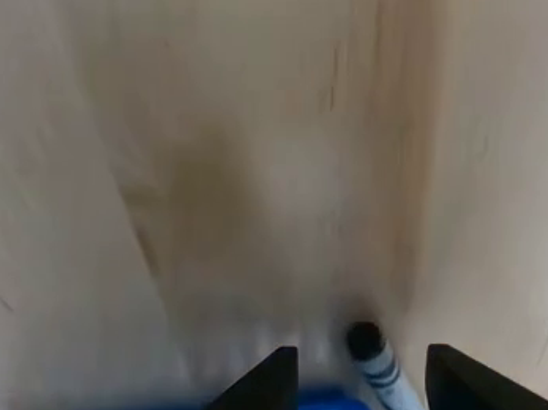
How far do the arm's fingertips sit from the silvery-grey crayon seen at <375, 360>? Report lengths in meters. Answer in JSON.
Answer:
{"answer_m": 0.004}
